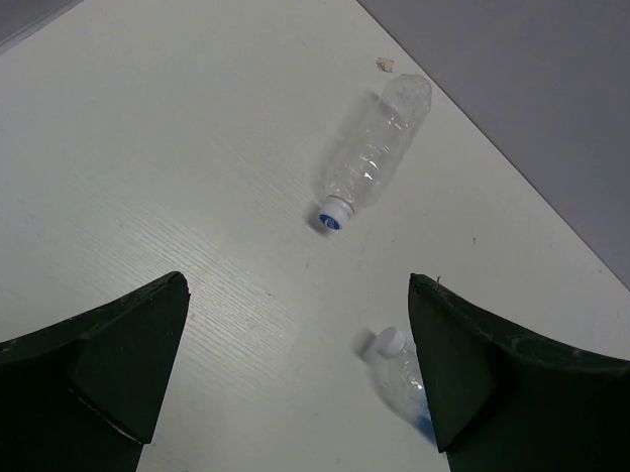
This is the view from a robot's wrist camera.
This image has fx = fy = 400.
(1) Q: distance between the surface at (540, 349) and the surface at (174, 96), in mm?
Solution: About 391 millimetres apart.
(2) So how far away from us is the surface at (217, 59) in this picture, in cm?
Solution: Close to 41.6 centimetres.
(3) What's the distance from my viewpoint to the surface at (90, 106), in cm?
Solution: That's 34.6 centimetres.
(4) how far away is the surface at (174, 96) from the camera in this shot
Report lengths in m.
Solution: It's about 0.385 metres away.
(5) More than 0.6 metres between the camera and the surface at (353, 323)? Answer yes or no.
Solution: No
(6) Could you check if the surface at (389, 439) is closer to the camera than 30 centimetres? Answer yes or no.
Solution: No
